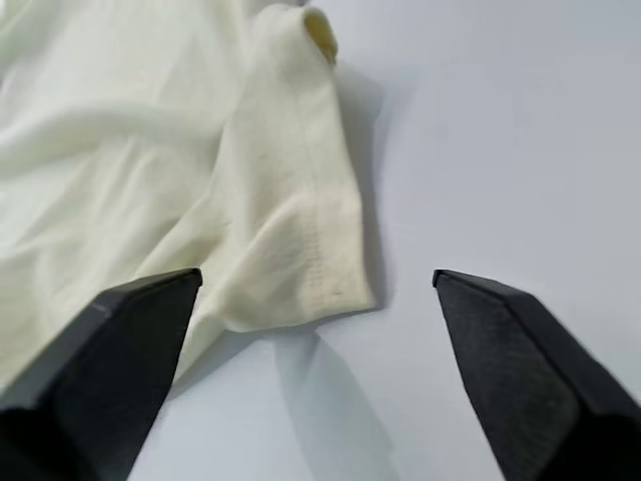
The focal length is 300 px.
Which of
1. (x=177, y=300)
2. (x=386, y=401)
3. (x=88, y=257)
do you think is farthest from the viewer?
(x=88, y=257)

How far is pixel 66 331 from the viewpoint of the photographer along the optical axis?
60 mm

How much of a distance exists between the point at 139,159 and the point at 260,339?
0.119 meters

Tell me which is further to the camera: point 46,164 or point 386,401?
point 46,164

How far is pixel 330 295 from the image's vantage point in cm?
11.6

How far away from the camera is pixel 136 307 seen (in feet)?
0.223

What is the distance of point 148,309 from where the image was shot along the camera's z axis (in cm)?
7.3

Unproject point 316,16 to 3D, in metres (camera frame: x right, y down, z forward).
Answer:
(-0.001, -0.094, 0.118)

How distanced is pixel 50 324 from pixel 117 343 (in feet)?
0.487

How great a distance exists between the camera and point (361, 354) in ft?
0.398

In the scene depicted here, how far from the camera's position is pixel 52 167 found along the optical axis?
0.194 m

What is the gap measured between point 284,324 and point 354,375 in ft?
0.112

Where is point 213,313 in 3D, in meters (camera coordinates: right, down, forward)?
(-0.042, 0.022, 0.120)

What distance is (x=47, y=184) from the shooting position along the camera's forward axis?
19.2cm

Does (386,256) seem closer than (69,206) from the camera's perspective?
Yes

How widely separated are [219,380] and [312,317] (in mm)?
62

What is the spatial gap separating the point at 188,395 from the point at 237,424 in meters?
0.031

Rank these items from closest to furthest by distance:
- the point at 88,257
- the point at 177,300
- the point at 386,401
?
1. the point at 177,300
2. the point at 386,401
3. the point at 88,257

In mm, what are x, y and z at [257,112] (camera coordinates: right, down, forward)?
(-25, -59, 123)

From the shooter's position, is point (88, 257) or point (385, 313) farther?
point (88, 257)

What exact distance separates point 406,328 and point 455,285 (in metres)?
0.036

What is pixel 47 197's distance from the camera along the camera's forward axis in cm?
18.7

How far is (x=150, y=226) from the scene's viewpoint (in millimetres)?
155
